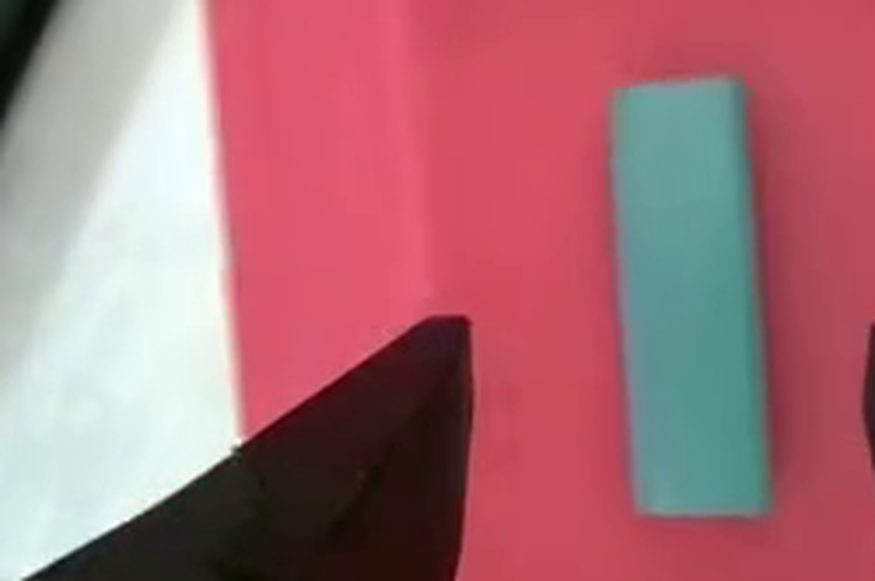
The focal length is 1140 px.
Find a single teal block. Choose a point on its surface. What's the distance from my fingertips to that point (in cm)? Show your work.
Where the fingertips would meet: pixel (636, 381), depth ≈ 11.0 cm
Single teal block: pixel (694, 292), depth ≈ 19.5 cm
Forward = object depth - fingertip depth = 19.5 - 11.0 = 8.5 cm
Right of the fingertips ≈ 1.8 cm
Down from the fingertips ≈ 0.0 cm
Straight-line distance = sqrt(forward^2 + right^2 + down^2) = sqrt(8.5^2 + 1.8^2 + 0.0^2) = 8.7 cm
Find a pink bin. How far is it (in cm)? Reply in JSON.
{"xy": [348, 68], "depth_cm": 21.1}
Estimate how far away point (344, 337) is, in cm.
19.3
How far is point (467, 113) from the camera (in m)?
0.220
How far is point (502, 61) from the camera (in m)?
0.219
